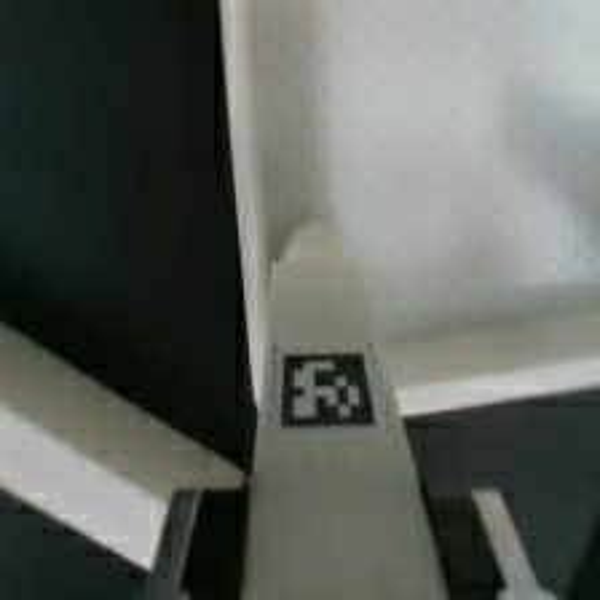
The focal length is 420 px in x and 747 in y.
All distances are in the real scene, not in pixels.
Input: Distance from the point at [191, 287] to the point at [312, 89]?
Output: ~2.8 inches.
Input: Distance from the point at [445, 314] to the point at [36, 416]?
Output: ~6.6 inches.
Input: Distance from the point at [585, 215] to the point at [387, 49]?
Output: ~3.6 inches.
Input: please estimate depth for the point at [36, 416]
Output: ~6.5 inches.
Input: What is the depth value of the point at [312, 89]?
Output: ~6.6 inches.
